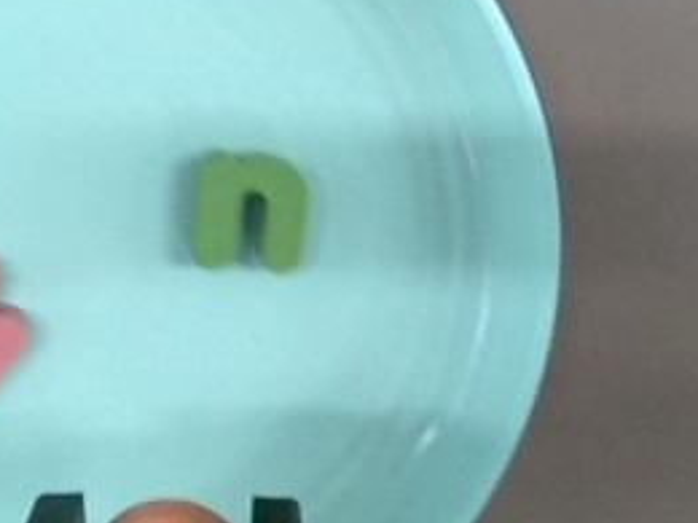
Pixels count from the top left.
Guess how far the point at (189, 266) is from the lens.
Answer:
The point at (189, 266) appears at a camera distance of 217 millimetres.
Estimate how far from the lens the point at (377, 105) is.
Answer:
The z-distance from the camera to the point at (377, 105) is 212 millimetres.
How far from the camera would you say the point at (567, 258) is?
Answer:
The z-distance from the camera to the point at (567, 258) is 242 millimetres.
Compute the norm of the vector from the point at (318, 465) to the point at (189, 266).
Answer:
The distance of the point at (318, 465) from the point at (189, 266) is about 54 millimetres.
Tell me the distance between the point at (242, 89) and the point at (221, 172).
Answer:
Between the point at (242, 89) and the point at (221, 172), the distance is 17 millimetres.
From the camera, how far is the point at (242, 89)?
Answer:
The picture puts the point at (242, 89) at a depth of 208 millimetres.
